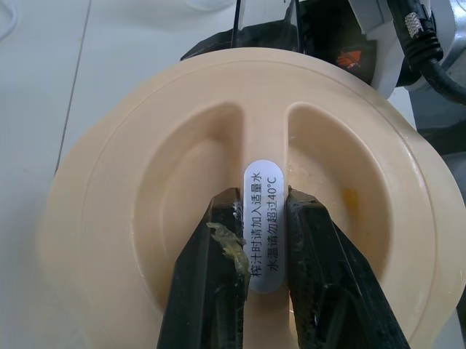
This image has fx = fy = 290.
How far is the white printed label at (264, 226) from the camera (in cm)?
9.0
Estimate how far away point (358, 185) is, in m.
0.107
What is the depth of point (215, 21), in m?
0.336
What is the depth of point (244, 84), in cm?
10.8
